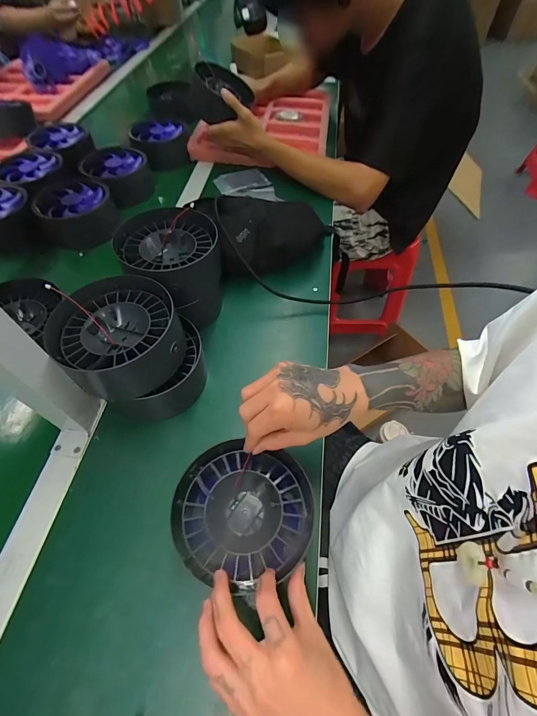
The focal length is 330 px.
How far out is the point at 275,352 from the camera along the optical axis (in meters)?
0.51

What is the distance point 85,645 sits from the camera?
0.997 ft

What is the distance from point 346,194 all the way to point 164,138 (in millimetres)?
465

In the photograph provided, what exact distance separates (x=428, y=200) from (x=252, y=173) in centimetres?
55.2

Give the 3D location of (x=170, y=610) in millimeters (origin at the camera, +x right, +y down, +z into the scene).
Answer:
(-97, 250, 318)

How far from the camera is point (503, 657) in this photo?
199 mm

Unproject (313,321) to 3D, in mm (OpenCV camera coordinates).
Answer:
(76, -61, 551)

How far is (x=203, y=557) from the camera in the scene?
308 mm

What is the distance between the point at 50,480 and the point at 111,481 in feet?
0.23

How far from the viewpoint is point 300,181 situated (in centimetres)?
75.8

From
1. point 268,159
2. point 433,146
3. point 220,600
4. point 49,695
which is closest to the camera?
point 220,600

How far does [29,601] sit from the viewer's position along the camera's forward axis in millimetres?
328

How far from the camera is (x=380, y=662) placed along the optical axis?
13.58 inches

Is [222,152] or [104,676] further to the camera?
[222,152]

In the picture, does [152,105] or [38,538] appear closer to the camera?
[38,538]

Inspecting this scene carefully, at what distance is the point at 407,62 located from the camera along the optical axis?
0.66 m

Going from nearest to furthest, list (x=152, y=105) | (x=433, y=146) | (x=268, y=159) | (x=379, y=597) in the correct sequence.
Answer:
1. (x=379, y=597)
2. (x=268, y=159)
3. (x=433, y=146)
4. (x=152, y=105)

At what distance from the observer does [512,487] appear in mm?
223

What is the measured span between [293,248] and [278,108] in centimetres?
68.1

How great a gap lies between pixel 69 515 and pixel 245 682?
10.52 inches

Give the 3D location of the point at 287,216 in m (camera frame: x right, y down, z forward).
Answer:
(0.033, -0.242, 0.562)

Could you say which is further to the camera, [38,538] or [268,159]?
[268,159]

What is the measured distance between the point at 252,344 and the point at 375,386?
23.0cm
